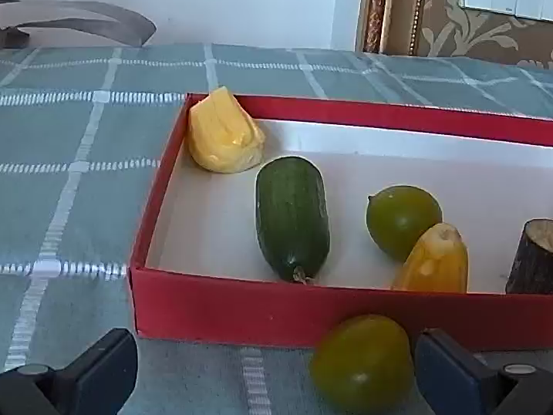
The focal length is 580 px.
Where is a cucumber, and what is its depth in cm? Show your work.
Pixel: (290, 207)
Edges: (256, 223), (327, 216)
Size in pixels = sqrt((327 - 256)^2 + (223 - 216)^2) = 71 px
True size: about 3.1 cm
Distance = focal length * true size / size in pixels = 580 * 3.1 / 71 = 25.3 cm
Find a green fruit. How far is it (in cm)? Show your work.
Pixel: (401, 214)
Edges: (375, 242), (423, 191)
Size in pixels = sqrt((423 - 375)^2 + (242 - 191)^2) = 70 px
True size: about 3.3 cm
Distance = focal length * true size / size in pixels = 580 * 3.3 / 70 = 27.3 cm
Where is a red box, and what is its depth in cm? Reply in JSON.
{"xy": [174, 305], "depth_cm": 20.5}
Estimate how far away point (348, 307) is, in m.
0.204
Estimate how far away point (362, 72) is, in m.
0.557
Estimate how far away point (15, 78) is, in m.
0.455
